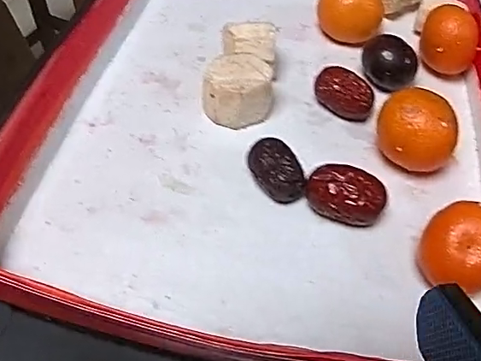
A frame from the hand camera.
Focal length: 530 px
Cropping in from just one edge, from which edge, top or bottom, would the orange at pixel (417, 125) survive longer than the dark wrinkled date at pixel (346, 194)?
bottom

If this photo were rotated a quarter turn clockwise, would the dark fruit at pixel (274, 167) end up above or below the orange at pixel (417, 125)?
above

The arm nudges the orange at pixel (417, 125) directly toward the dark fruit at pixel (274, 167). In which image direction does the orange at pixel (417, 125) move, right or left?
left

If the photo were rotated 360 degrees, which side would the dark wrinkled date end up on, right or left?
right

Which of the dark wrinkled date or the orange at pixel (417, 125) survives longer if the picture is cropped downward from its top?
the dark wrinkled date

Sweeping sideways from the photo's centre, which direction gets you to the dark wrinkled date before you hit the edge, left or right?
right

